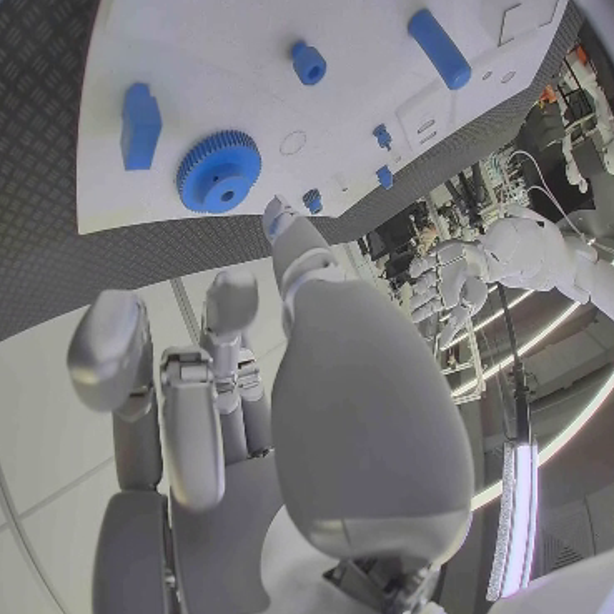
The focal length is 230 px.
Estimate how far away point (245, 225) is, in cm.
28.1
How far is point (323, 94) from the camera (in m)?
0.118
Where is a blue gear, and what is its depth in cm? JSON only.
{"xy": [217, 173], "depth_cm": 12.6}
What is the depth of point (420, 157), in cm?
30.3
